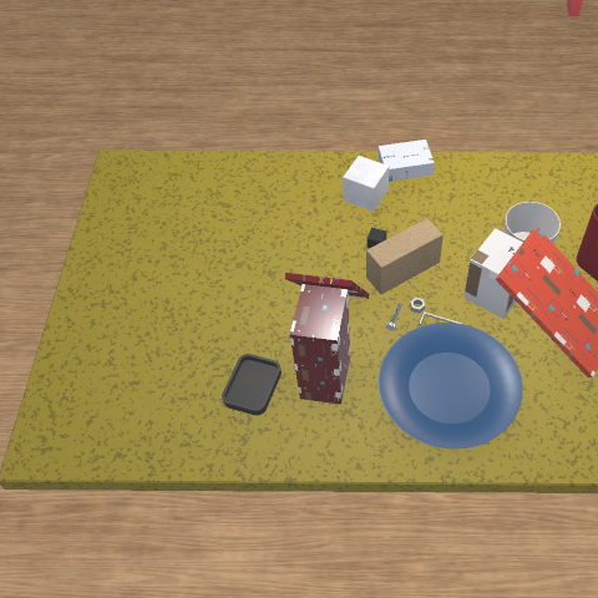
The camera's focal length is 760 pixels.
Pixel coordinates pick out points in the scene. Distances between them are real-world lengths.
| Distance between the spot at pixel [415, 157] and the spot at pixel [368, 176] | 11cm |
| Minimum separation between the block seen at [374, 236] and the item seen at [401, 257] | 3cm |
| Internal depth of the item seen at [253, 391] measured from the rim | 1cm |
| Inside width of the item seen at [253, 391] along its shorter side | 5cm |
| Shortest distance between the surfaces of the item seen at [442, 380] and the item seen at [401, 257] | 8cm |
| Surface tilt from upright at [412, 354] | 70° |
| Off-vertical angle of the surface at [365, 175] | 90° |
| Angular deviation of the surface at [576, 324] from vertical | 58° |
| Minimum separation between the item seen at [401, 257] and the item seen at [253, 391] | 19cm |
